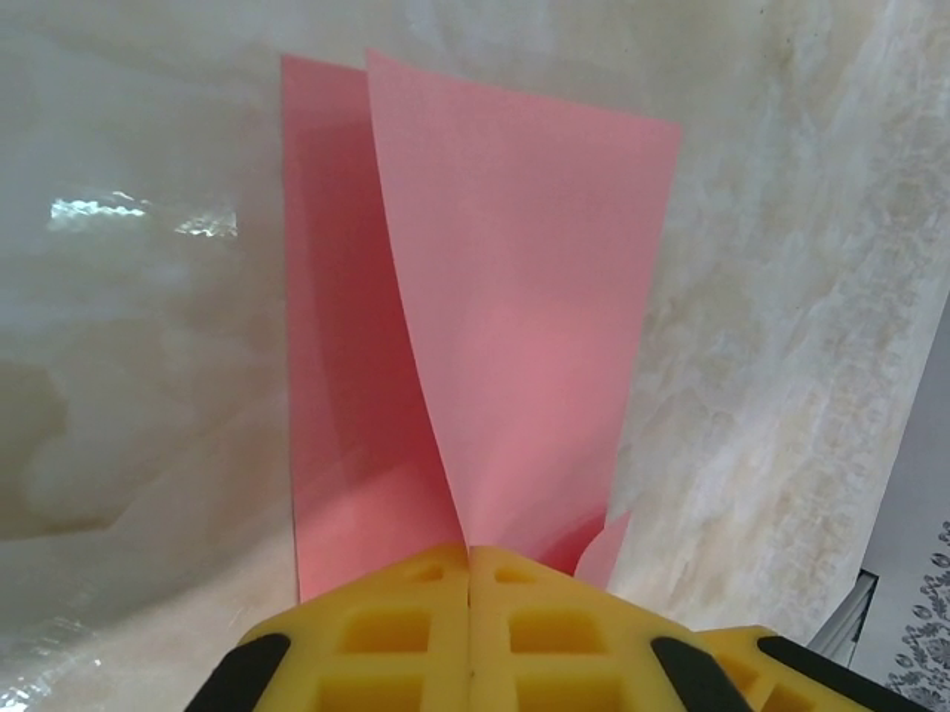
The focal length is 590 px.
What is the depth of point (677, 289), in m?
0.167
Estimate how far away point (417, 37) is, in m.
0.092
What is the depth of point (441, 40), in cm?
9.5
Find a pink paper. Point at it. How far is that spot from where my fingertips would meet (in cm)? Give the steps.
Where the fingertips would meet: pixel (470, 574), depth ~ 9.4 cm
Pink paper: pixel (526, 200), depth ~ 11.7 cm
Forward = object depth - fingertip depth = 11.7 - 9.4 = 2.3 cm
Right of the fingertips ~ 1.1 cm
Down from the fingertips ~ -6.6 cm
Distance = sqrt(forward**2 + right**2 + down**2) = sqrt(2.3**2 + 1.1**2 + (-6.6)**2) = 7.1 cm
